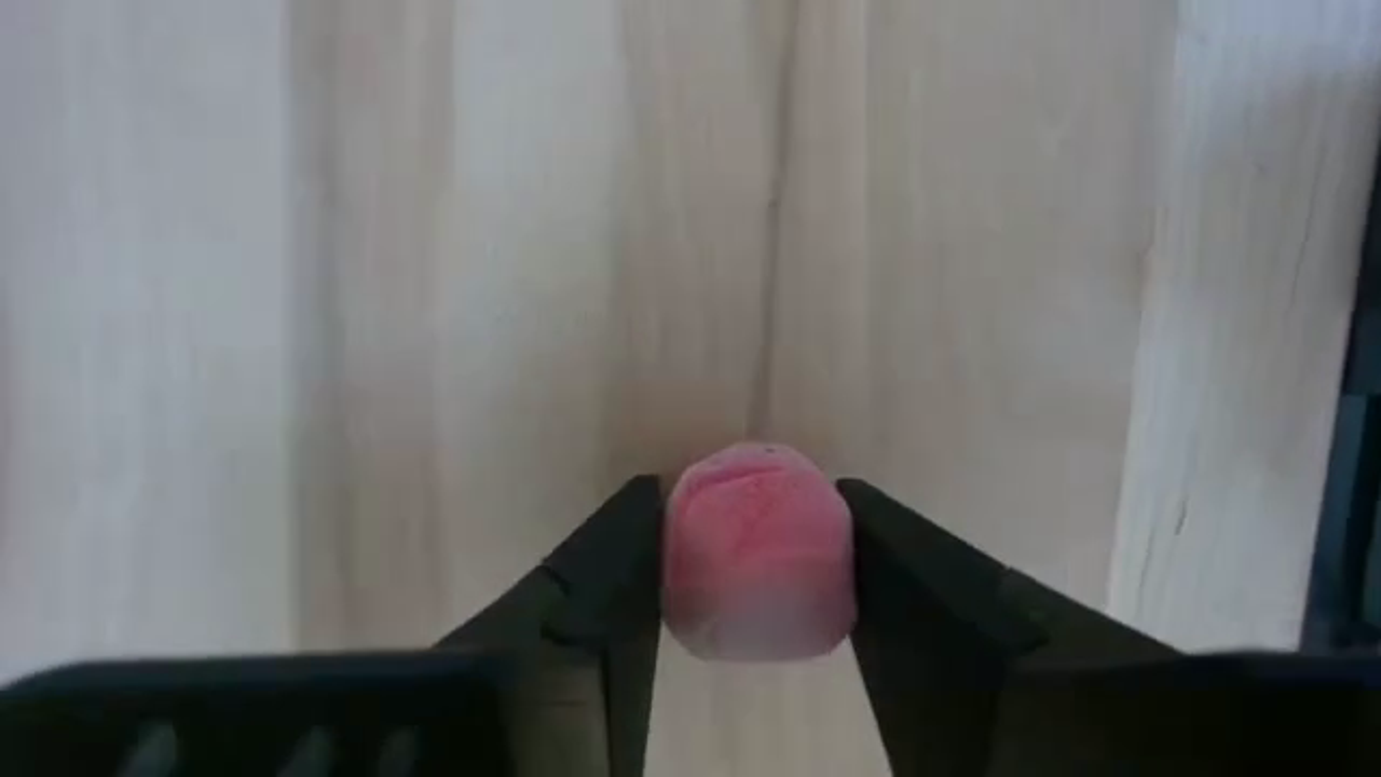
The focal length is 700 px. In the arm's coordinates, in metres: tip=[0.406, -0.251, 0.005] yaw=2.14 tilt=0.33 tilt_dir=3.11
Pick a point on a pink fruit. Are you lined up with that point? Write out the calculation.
Pink fruit: at (760, 529)
Where the gripper would land: (760, 516)
Gap right in the image ≈ -0.006 m
Gap up in the image ≈ 0.004 m
Image right, in the arm's axes = (cos(yaw), sin(yaw)) = (cos(2.14), sin(2.14)) = (-0.539, 0.842)
Image up, in the arm's axes = (-sin(yaw), cos(yaw)) = (-0.842, -0.539)
Move = gap right · image right + gap up · image up = -0.006 · (-0.539, 0.842) + 0.004 · (-0.842, -0.539) = (0.000, -0.007) m
Goal = tip + move = (0.406, -0.251) + (0.000, -0.007) = (0.406, -0.258) m
Length of the move = √(0.000² + (-0.007)²) = 0.007 m
Lined up (within 0.02 m)? 0.007 < 0.02, so yes
